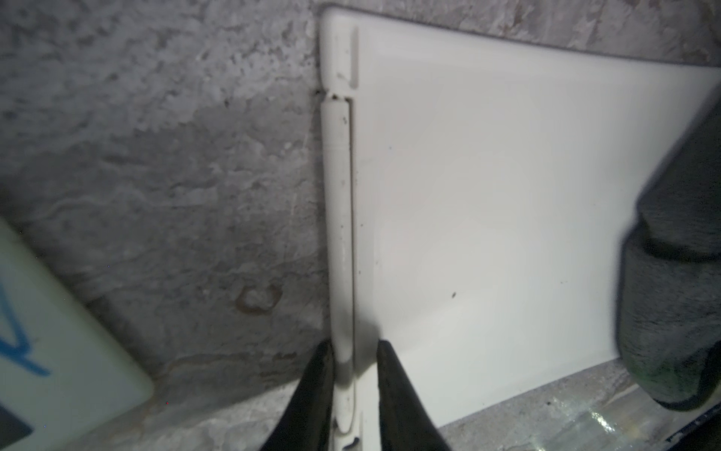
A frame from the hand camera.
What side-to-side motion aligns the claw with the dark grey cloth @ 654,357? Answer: right by 155 millimeters
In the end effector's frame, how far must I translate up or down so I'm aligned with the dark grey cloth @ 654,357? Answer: down by 33 millimeters
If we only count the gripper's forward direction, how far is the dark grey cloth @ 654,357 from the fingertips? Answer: approx. 23 millimeters
